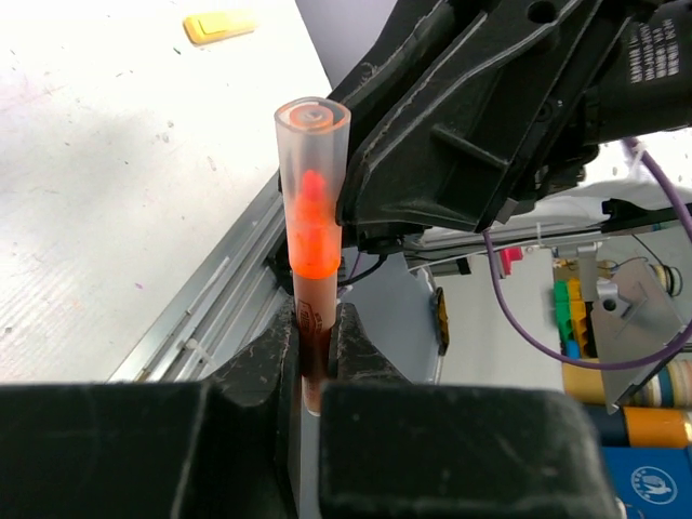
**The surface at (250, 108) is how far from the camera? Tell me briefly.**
18.3 inches from the camera.

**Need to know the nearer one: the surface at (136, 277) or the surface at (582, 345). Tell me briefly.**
The surface at (136, 277), it seems.

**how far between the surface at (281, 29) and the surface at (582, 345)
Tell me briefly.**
103.7 inches or so.

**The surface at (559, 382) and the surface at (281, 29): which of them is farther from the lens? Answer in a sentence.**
The surface at (559, 382) is the more distant one.

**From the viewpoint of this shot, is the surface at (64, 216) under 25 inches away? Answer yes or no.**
yes

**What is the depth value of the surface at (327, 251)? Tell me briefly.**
Around 3.8 inches.

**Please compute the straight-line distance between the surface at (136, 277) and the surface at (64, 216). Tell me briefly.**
~2.6 inches

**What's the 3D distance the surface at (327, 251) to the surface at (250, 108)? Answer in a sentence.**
That's roughly 16.3 inches.

